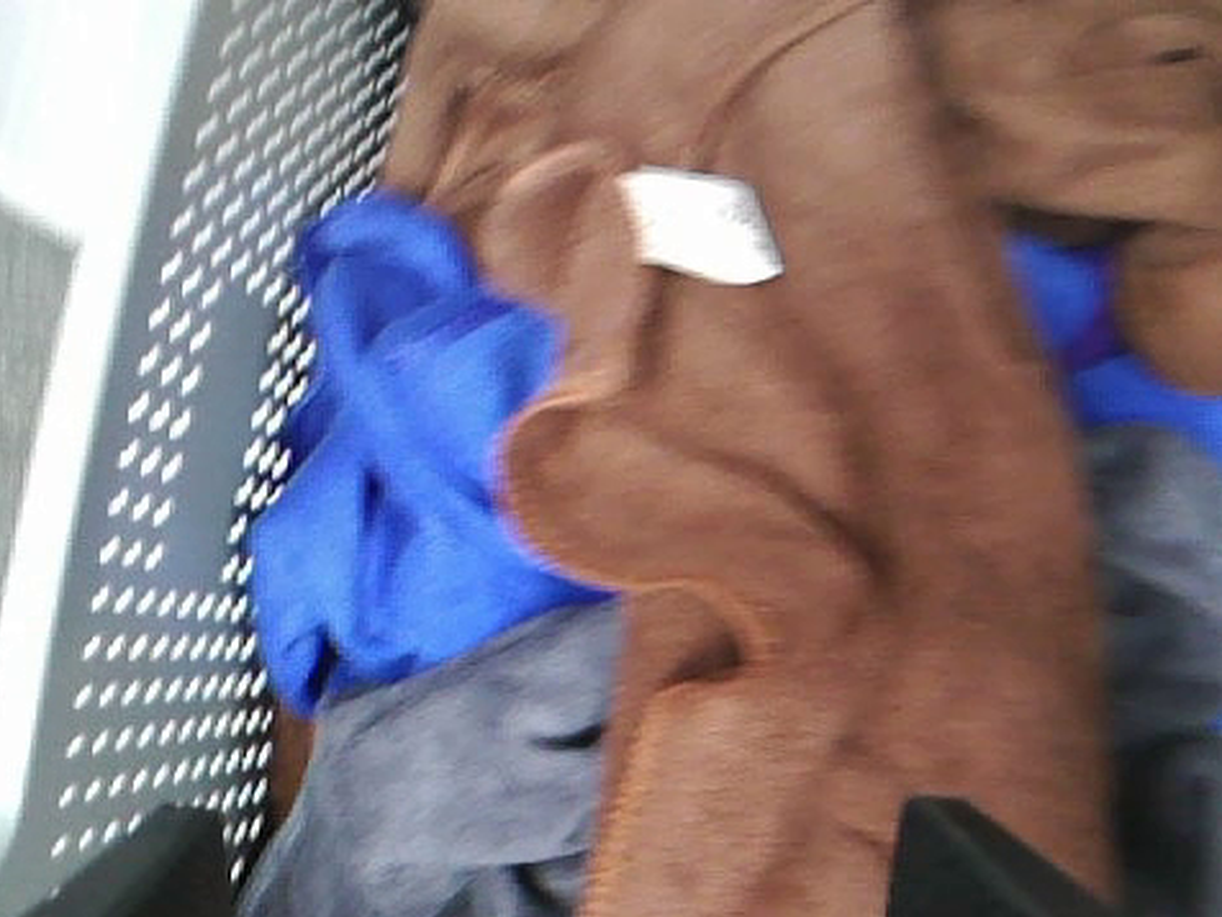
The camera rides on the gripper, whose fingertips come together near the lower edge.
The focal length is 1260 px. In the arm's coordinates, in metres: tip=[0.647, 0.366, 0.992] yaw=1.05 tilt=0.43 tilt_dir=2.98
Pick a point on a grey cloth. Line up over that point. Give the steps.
Grey cloth: pixel (445, 848)
Spot straight below the gripper: (649, 741)
Offset right in the image ≈ -0.048 m
Offset up in the image ≈ -0.027 m
Image right, in the arm's axes = (cos(yaw), sin(yaw)) = (cos(1.05), sin(1.05)) = (0.498, 0.867)
Image up, in the arm's axes = (-sin(yaw), cos(yaw)) = (-0.867, 0.498)
Move = offset right * image right + offset up * image up = -0.048 * (0.498, 0.867) + (-0.027) * (-0.867, 0.498) = (0.000, -0.055) m
Goal = tip + move = (0.647, 0.366) + (0.000, -0.055) = (0.647, 0.311) m
Length of the move = sqrt(0.000^2 + (-0.055)^2) = 0.055 m
Lined up before the move (within 0.02 m)? 0.055 >= 0.02, so no
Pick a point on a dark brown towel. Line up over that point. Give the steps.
Dark brown towel: pixel (815, 592)
Spot straight below the gripper: (649, 741)
Offset right in the image ≈ 0.034 m
Offset up in the image ≈ 0.032 m
Image right, in the arm's axes = (cos(yaw), sin(yaw)) = (cos(1.05), sin(1.05)) = (0.498, 0.867)
Image up, in the arm's axes = (-sin(yaw), cos(yaw)) = (-0.867, 0.498)
Move = offset right * image right + offset up * image up = 0.034 * (0.498, 0.867) + 0.032 * (-0.867, 0.498) = (-0.011, 0.045) m
Goal = tip + move = (0.647, 0.366) + (-0.011, 0.045) = (0.636, 0.411) m
Length of the move = sqrt((-0.011)^2 + 0.045^2) = 0.046 m
Lined up before the move (within 0.02 m)? 0.046 >= 0.02, so no
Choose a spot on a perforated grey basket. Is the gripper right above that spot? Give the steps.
Perforated grey basket: pixel (160, 515)
Spot straight below the gripper: (649, 741)
Offset right in the image ≈ -0.110 m
Offset up in the image ≈ 0.047 m
Image right, in the arm's axes = (cos(yaw), sin(yaw)) = (cos(1.05), sin(1.05)) = (0.498, 0.867)
Image up, in the arm's axes = (-sin(yaw), cos(yaw)) = (-0.867, 0.498)
Move = offset right * image right + offset up * image up = -0.110 * (0.498, 0.867) + 0.047 * (-0.867, 0.498) = (-0.096, -0.072) m
Goal = tip + move = (0.647, 0.366) + (-0.096, -0.072) = (0.551, 0.294) m
Length of the move = sqrt((-0.096)^2 + (-0.072)^2) = 0.120 m
Lined up (within 0.02 m)? 0.120 >= 0.02, so no
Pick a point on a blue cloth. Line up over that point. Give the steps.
Blue cloth: pixel (396, 489)
Spot straight below the gripper: (649, 741)
Offset right in the image ≈ -0.065 m
Offset up in the image ≈ 0.056 m
Image right, in the arm's axes = (cos(yaw), sin(yaw)) = (cos(1.05), sin(1.05)) = (0.498, 0.867)
Image up, in the arm's axes = (-sin(yaw), cos(yaw)) = (-0.867, 0.498)
Move = offset right * image right + offset up * image up = -0.065 * (0.498, 0.867) + 0.056 * (-0.867, 0.498) = (-0.081, -0.028) m
Goal = tip + move = (0.647, 0.366) + (-0.081, -0.028) = (0.566, 0.338) m
Length of the move = sqrt((-0.081)^2 + (-0.028)^2) = 0.086 m
Lined up before the move (within 0.02 m)? 0.086 >= 0.02, so no
